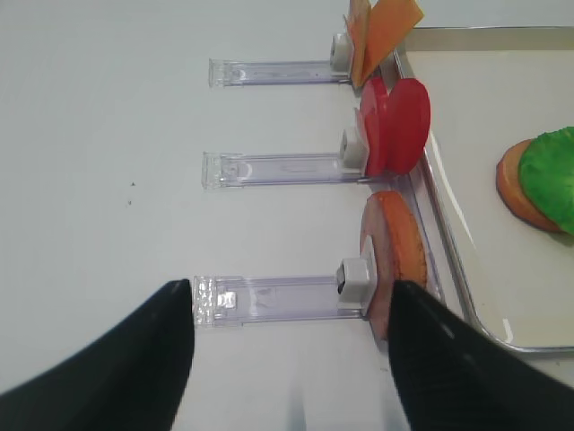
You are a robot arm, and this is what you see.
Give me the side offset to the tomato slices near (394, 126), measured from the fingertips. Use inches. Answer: Right 3.4 in
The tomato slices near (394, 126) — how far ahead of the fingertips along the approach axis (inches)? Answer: 9.6 in
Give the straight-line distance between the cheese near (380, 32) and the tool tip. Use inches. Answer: 15.0 in
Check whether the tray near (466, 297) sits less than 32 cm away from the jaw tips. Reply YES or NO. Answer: YES
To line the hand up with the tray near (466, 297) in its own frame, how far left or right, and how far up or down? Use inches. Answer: Right 5.3 in / down 4.9 in
